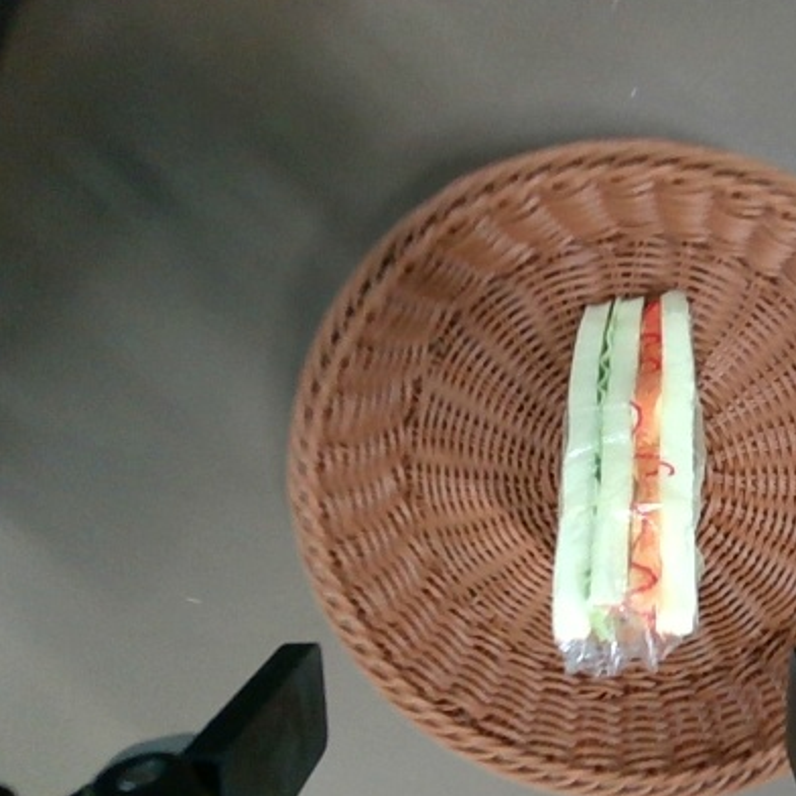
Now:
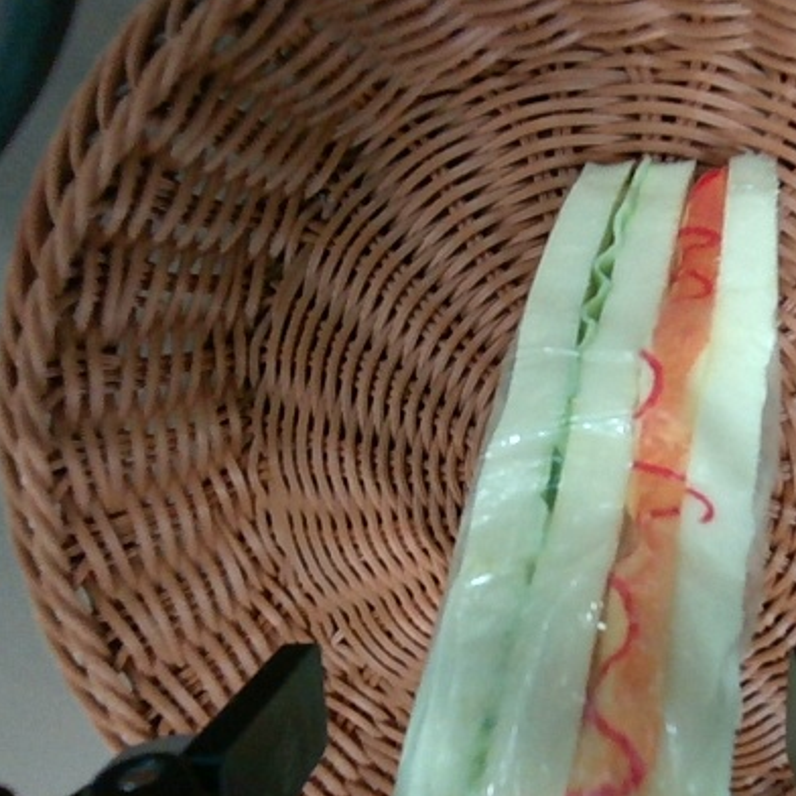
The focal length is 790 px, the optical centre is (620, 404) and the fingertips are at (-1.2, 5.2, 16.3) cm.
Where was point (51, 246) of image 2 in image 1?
[321, 397]
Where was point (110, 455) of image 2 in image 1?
[346, 503]
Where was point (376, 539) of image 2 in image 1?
[493, 534]
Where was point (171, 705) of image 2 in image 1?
[393, 644]
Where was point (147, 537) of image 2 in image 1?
[367, 548]
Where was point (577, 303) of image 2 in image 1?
[595, 382]
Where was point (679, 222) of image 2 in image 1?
[639, 332]
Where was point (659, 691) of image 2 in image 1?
[659, 547]
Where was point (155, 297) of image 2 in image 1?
[362, 411]
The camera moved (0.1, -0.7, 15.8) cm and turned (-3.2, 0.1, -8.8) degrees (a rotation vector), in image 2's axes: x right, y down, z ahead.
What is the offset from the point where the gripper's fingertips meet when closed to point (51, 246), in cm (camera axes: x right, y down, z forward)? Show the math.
In image 1: (321, 397)
Lens distortion: small
Without the rotation = (321, 397) rotated by (3.2, -0.1, 8.8) degrees = (326, 307)
Disparity in x = 326 - 51 = 275 px
Pixels from centre = 326 - 620 = -294 px
Depth = (focal length * move right - pixels from centre * move ahead) / disparity = (790 * 0.1 - (-294) * 15.8) / 275 = (79 - (-4645.2)) / 275 = 4724.2 / 275 = 17.2 cm
Right of the camera = (x - centre x) * depth / focal length = (51 - 620) * 17.2 / 790 = -12.4 cm
Down from the camera = (y - centre y) * depth / focal length = (246 - 404) * 17.2 / 790 = -3.4 cm
From the fingertips = (right, down, depth) - fingertips = (-12.4, -3.4, 17.2) - (-1.2, 5.2, 16.3) = (-11.2, -8.6, 0.9) cm
Would closing now pinch that exact spot? no
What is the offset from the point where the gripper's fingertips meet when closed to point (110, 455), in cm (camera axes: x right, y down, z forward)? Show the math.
In image 1: (346, 503)
Lens distortion: small
Without the rotation = (346, 503) rotated by (3.2, -0.1, 8.8) degrees = (337, 416)
Disparity in x = 337 - 110 = 227 px
Pixels from centre = 337 - 620 = -283 px
Depth = (focal length * move right - pixels from centre * move ahead) / disparity = (790 * 0.1 - (-283) * 15.8) / 227 = (79 - (-4471.4)) / 227 = 4550.4 / 227 = 20.0 cm
Right of the camera = (x - centre x) * depth / focal length = (110 - 620) * 20.0 / 790 = -12.9 cm
Down from the camera = (y - centre y) * depth / focal length = (455 - 404) * 20.0 / 790 = 1.3 cm
From the fingertips = (right, down, depth) - fingertips = (-12.9, 1.3, 20.0) - (-1.2, 5.2, 16.3) = (-11.7, -3.9, 3.7) cm
Would closing now pinch that exact spot? no
